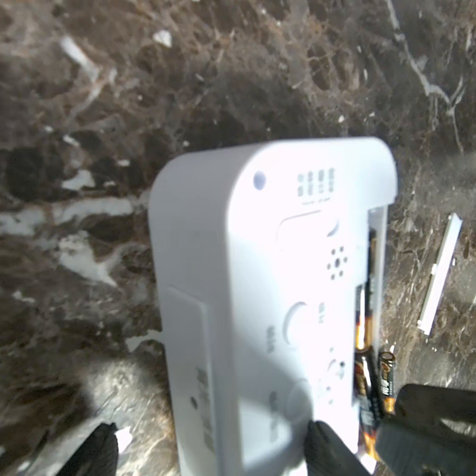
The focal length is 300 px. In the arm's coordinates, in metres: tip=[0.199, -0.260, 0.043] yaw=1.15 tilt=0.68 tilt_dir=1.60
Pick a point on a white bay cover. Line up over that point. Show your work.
White bay cover: pixel (441, 276)
Spot straight below the gripper: (206, 435)
Gap right in the image ≈ 0.264 m
Gap up in the image ≈ 0.007 m
Image right, in the arm's axes = (cos(yaw), sin(yaw)) = (cos(1.15), sin(1.15)) = (0.408, 0.913)
Image up, in the arm's axes = (-sin(yaw), cos(yaw)) = (-0.913, 0.408)
Move = gap right × image right + gap up × image up = 0.264 × (0.408, 0.913) + 0.007 × (-0.913, 0.408) = (0.101, 0.244) m
Target = tip + move = (0.199, -0.260) + (0.101, 0.244) = (0.300, -0.016) m
Distance to move = √(0.101² + 0.244²) = 0.264 m
Lined up before moving (within 0.02 m)? 0.264 ≥ 0.02, so no
